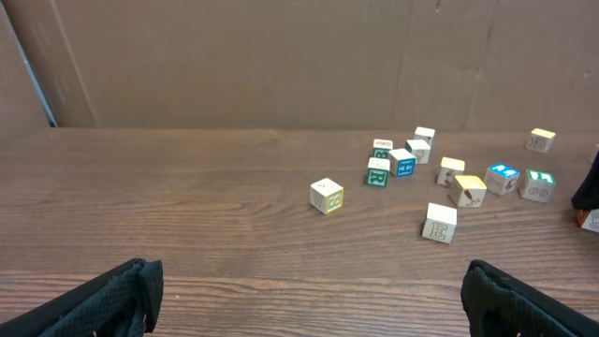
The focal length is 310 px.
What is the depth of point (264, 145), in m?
0.56
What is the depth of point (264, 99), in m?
0.62
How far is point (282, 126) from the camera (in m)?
0.65
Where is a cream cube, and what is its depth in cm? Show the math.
Position in the image: (452, 165)
Edge pixels: (447, 185), (454, 159)
Span in pixels = √((454 − 447)² + (185 − 159)²) = 27 px
Actual span ≈ 3.9 cm
Depth = focal length × actual span ÷ span in pixels = 310 × 3.9 ÷ 27 = 44.8 cm
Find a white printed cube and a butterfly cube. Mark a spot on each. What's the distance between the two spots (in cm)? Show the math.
White printed cube: pixel (442, 215), depth ≈ 33.6 cm
Butterfly cube: pixel (502, 176), depth ≈ 40.9 cm
Offset in the image plane ≈ 12.3 cm
Depth offset = 40.9 − 33.6 = 7.3 cm
Distance = √(offset in the image plane² + depth offset²) = √(12.3² + 7.3²) = 14.3 cm
